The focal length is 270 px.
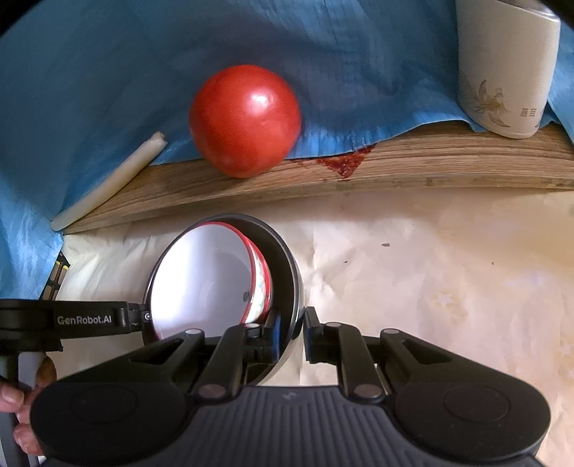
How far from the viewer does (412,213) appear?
0.591 ft

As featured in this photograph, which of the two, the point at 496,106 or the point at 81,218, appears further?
the point at 81,218

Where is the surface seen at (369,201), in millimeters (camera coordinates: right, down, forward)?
(60, -36, 192)

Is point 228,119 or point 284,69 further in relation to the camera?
point 284,69

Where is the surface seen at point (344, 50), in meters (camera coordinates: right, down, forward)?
(0.034, -0.125, 0.129)

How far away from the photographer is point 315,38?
0.392 ft

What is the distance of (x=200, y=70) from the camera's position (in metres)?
0.145

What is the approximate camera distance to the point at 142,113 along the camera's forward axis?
19.4 cm

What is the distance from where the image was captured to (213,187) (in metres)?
0.179

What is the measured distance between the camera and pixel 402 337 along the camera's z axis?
8.3 centimetres

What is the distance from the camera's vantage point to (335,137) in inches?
6.10

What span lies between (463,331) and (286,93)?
18.0 centimetres

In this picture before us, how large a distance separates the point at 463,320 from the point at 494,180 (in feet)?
0.297

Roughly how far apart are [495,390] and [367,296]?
13.1 centimetres

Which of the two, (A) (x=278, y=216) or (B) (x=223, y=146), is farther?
(A) (x=278, y=216)

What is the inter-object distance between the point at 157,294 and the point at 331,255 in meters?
0.127

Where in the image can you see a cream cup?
(506, 68)

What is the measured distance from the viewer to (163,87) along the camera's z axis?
17.0 cm

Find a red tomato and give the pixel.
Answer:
(245, 120)
